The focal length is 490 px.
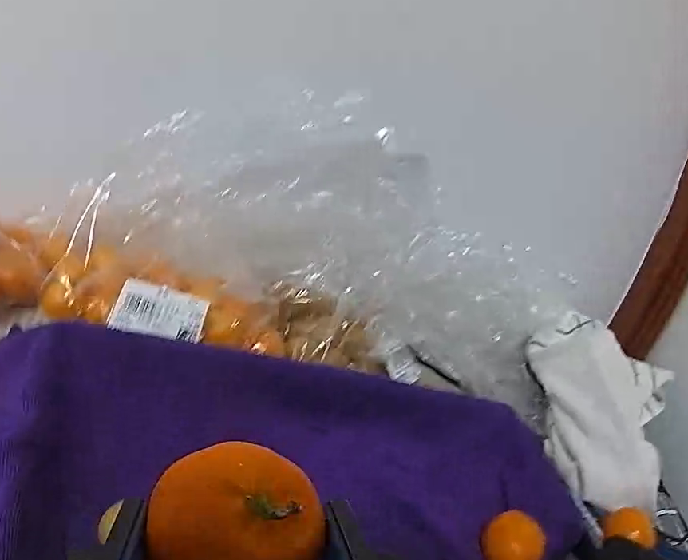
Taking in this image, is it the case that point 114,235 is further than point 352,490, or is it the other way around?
point 114,235

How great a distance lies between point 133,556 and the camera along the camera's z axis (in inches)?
3.15

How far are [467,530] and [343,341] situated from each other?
5.98 inches

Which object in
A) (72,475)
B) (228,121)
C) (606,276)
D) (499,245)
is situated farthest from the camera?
(606,276)

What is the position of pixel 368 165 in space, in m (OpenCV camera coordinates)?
(0.023, -0.095, 0.403)

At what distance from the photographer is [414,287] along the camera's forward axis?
15.98 inches

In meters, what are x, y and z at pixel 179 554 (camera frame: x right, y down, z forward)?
(-0.033, 0.057, 0.086)

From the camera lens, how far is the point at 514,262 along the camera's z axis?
1.373ft

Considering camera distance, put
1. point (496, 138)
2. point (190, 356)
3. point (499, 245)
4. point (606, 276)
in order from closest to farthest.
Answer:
1. point (190, 356)
2. point (499, 245)
3. point (496, 138)
4. point (606, 276)

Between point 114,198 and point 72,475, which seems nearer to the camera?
point 72,475

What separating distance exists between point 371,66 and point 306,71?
56mm

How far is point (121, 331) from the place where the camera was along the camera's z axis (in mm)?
232

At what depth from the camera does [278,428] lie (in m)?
0.27

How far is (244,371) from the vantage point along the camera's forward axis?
26.0 centimetres

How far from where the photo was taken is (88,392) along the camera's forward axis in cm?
20.5

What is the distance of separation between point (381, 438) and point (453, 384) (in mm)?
99

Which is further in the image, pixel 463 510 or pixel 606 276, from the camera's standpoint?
pixel 606 276

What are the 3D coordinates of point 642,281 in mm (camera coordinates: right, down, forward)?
(444, -24, 630)

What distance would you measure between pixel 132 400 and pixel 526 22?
1.549 feet

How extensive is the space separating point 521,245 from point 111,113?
0.43m

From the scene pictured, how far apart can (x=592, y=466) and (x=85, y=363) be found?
1.244ft

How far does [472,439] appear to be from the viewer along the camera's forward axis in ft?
1.09

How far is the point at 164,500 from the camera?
93 millimetres
